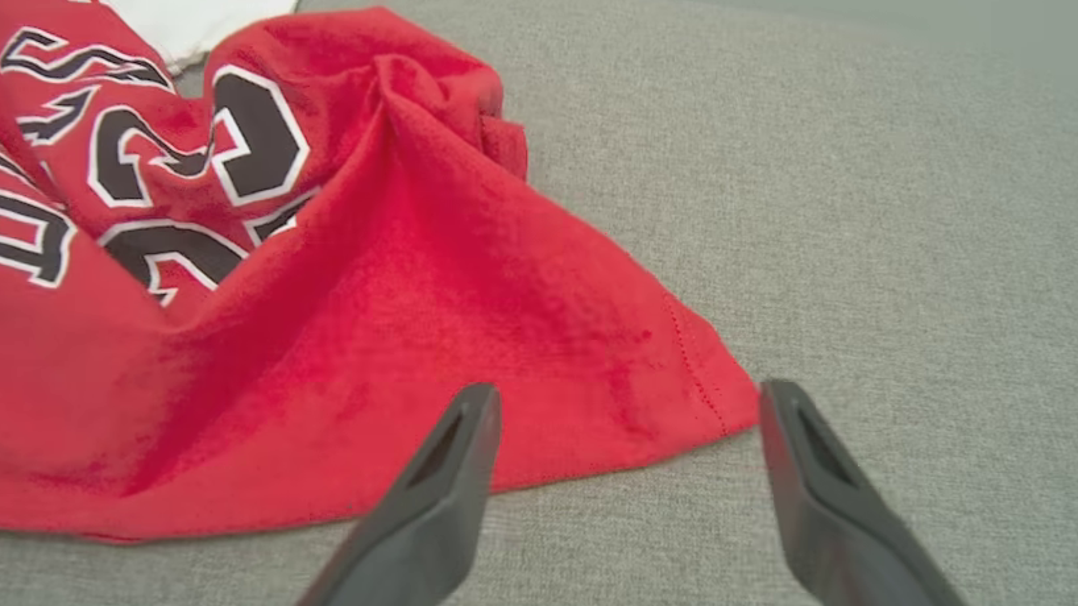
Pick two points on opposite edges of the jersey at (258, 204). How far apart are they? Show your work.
Physical size ≈ 16.0 cm
Endpoints: (258, 19), (258, 530)
Apparent size = 530 - 19 = 511 px
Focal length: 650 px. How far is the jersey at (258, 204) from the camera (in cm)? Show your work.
Distance = focal length * physical size / apparent size = 650 * 16.0 / 511 = 20.4 cm
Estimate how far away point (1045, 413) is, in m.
0.241
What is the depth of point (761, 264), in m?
0.261
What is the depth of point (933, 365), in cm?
24.5
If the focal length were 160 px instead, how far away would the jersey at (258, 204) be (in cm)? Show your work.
Distance = focal length * physical size / apparent size = 160 * 16.0 / 511 = 5.0 cm
